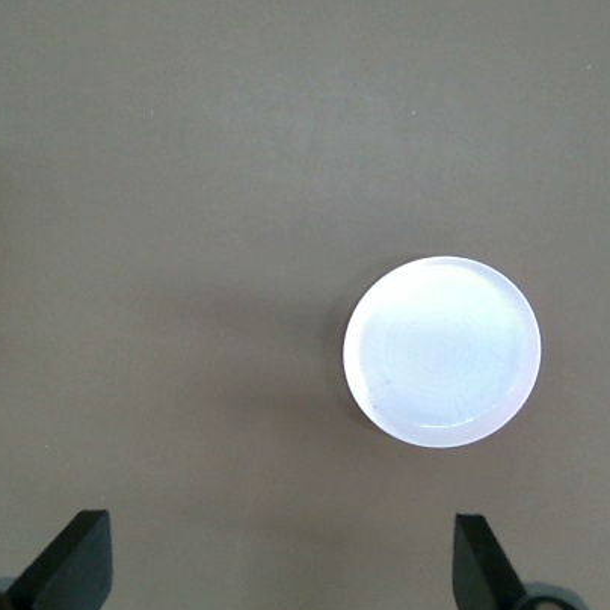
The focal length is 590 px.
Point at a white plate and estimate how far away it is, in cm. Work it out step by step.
Location: (441, 343)
Edges: (372, 421), (511, 282)
Size in pixels = √((511 - 372)² + (421 - 282)²) = 197 px
Physical size ≈ 18.6 cm
Depth = focal length · physical size / size in pixels = 590 · 18.6 / 197 = 55.7 cm
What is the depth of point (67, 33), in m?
0.528
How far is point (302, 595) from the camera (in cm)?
61.9
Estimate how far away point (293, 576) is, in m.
0.616
